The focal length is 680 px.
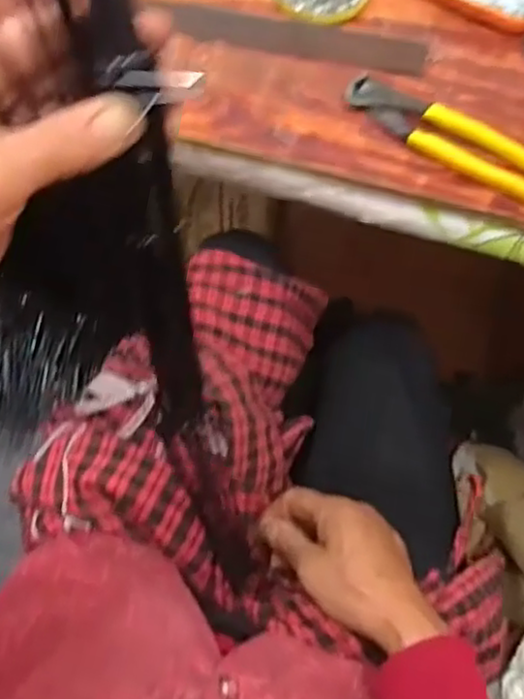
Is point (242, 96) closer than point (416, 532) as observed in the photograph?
Yes

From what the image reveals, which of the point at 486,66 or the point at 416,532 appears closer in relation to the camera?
the point at 486,66

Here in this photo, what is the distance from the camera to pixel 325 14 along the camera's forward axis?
1.838ft

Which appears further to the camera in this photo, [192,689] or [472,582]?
[472,582]

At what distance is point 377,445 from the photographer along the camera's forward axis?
638 mm

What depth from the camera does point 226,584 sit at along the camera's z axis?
541 mm

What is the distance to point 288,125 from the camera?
523mm

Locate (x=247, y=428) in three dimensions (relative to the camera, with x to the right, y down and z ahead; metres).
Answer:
(-0.014, 0.058, 0.547)

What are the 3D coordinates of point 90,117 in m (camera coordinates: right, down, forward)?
(-0.063, -0.086, 0.235)

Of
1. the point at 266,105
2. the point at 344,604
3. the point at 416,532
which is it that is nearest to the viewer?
the point at 344,604

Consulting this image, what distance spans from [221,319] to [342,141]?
0.184 meters

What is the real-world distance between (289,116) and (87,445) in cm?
30.2

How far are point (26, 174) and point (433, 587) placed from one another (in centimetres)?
43.4

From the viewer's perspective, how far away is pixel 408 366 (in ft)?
2.138

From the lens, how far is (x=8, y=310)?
1.087 metres

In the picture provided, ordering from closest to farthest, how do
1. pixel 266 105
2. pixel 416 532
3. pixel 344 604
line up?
pixel 344 604, pixel 266 105, pixel 416 532

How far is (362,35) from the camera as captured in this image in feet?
1.812

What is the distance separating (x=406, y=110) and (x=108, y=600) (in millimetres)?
411

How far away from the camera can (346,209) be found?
0.548m

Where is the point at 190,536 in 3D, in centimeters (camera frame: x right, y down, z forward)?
(-5.4, 13.1, 51.1)

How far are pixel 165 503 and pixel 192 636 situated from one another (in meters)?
0.101

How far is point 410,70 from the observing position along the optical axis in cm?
54.5

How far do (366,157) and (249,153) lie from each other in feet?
0.290
